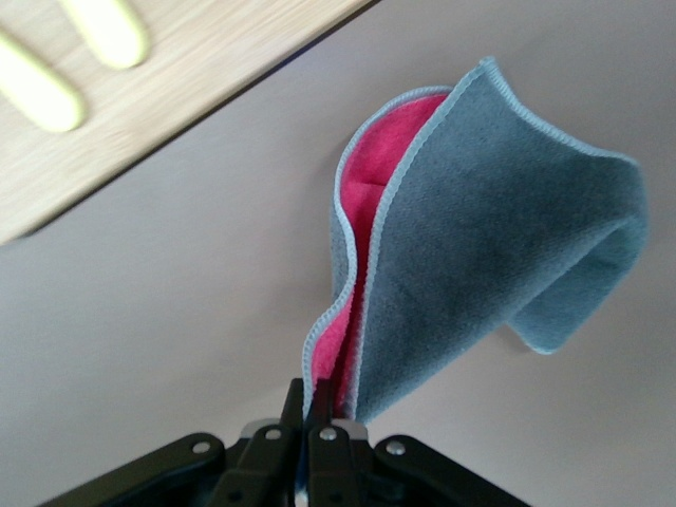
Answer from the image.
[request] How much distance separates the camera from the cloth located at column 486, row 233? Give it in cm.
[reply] 20.5 centimetres.
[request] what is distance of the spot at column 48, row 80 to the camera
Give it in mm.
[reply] The depth is 193 millimetres.
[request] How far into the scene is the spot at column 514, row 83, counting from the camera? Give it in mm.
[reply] Looks like 212 millimetres.
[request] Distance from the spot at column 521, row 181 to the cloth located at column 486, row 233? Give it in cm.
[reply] That's roughly 3.2 centimetres.
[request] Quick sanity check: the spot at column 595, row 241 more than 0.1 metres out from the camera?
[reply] yes
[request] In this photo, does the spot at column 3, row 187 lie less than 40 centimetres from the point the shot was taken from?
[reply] yes
